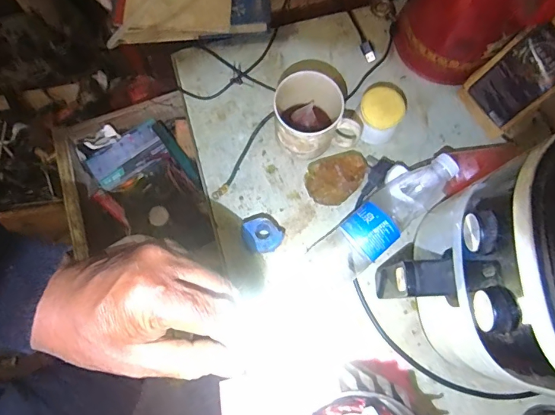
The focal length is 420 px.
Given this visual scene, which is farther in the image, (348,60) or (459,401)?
(348,60)

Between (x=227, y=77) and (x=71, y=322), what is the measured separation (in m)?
0.464

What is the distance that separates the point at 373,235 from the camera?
1.617 ft

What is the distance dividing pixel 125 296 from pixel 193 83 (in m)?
0.452

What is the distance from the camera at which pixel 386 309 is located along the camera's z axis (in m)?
0.542

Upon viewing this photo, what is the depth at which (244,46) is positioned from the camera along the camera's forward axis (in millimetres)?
634

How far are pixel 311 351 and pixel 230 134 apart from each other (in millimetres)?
315

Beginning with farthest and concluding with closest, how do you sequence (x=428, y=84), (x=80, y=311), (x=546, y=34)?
(x=428, y=84) > (x=546, y=34) > (x=80, y=311)

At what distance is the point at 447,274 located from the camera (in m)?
0.411

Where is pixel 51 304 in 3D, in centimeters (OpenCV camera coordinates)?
(-13.4, 5.8, 24.9)

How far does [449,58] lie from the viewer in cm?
57.2

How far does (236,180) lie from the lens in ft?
1.915

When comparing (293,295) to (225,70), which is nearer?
(293,295)

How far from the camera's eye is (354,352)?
51.5 cm

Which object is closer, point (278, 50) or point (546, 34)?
point (546, 34)

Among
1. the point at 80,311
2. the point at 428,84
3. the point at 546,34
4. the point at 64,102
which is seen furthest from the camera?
the point at 64,102

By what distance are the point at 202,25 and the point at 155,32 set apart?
6.3 cm

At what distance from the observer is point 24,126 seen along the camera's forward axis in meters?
1.297

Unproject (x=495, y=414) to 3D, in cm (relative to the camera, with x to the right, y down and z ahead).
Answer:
(26.9, 25.6, 51.4)

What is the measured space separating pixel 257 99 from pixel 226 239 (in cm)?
20.8

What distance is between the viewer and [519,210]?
1.019 feet

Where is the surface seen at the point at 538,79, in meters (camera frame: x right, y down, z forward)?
(0.324, -0.159, 0.529)

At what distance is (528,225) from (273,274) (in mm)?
320
